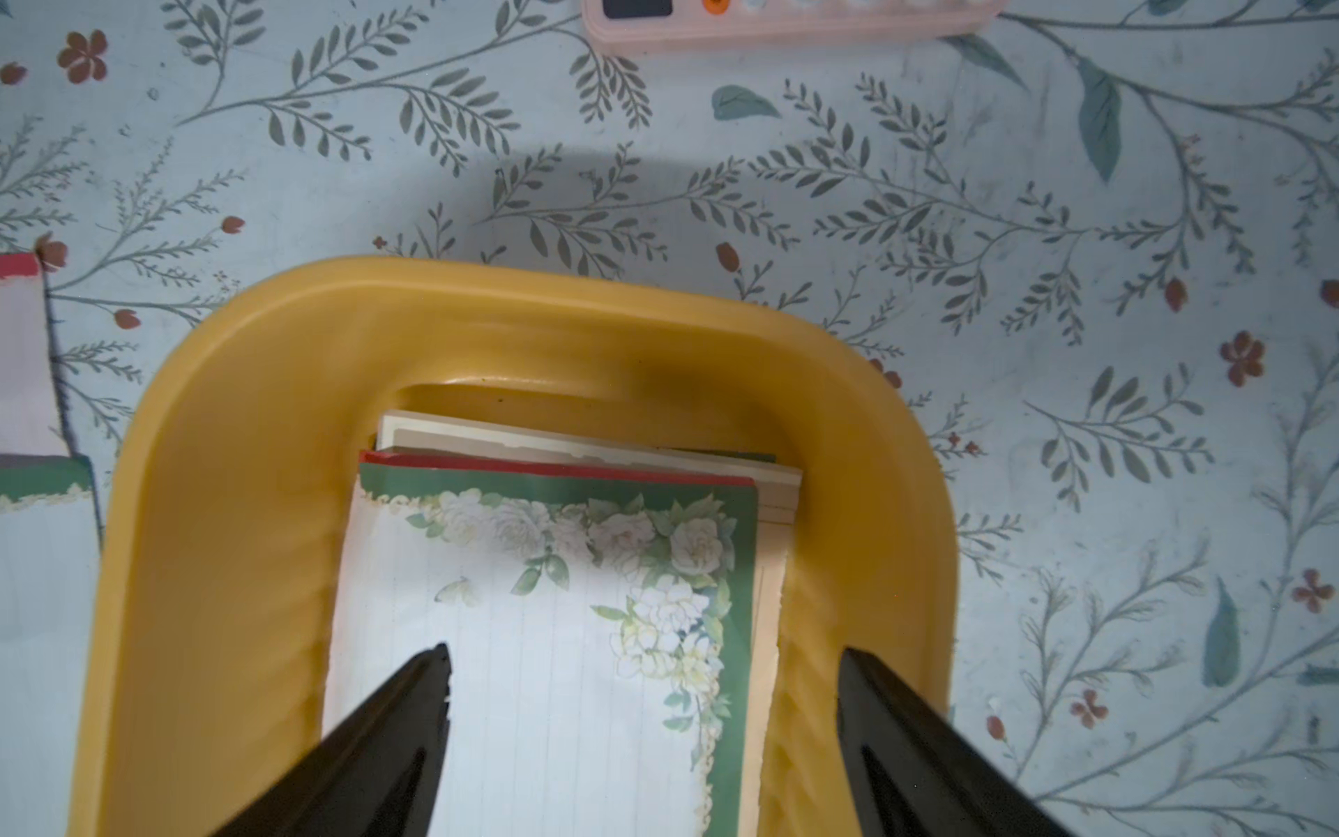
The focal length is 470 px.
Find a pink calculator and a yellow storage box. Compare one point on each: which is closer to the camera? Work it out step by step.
Pink calculator: pixel (616, 33), depth ≈ 14.3 cm
Yellow storage box: pixel (351, 338), depth ≈ 11.2 cm
Compare the depths: 11.2 < 14.3
Closer to the camera: yellow storage box
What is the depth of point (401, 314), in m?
0.108
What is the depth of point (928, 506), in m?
0.092
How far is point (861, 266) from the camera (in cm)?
16.2
